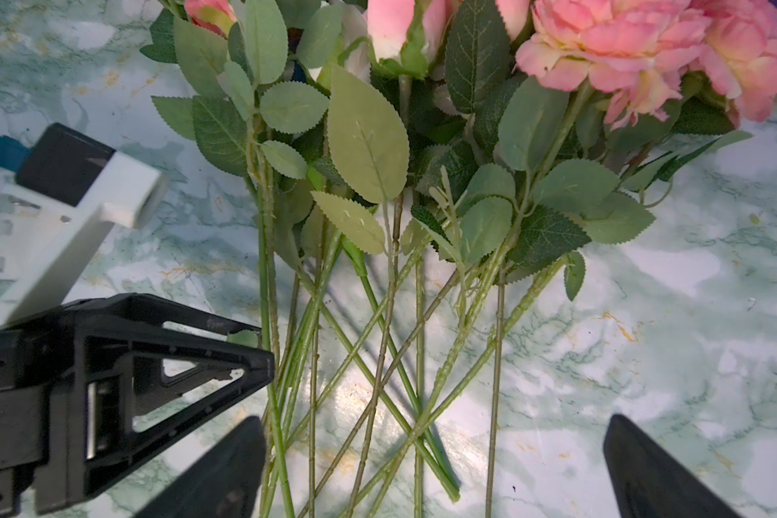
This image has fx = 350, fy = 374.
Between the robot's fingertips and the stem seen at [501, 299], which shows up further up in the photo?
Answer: The stem seen at [501, 299]
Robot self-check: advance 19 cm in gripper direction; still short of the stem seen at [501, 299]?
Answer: No
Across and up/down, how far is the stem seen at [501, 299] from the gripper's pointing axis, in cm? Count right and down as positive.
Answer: [+4.7, +4.6]
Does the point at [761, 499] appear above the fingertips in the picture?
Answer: No
